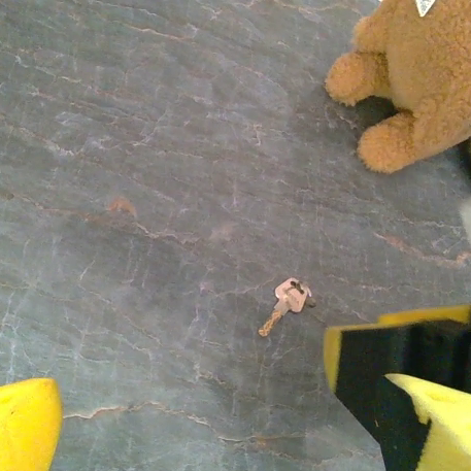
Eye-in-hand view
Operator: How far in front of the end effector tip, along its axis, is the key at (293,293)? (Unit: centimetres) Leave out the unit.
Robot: 18.8
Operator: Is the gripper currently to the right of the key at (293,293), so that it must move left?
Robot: No
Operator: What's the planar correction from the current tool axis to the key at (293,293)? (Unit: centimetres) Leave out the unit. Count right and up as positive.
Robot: [5.7, -8.9]
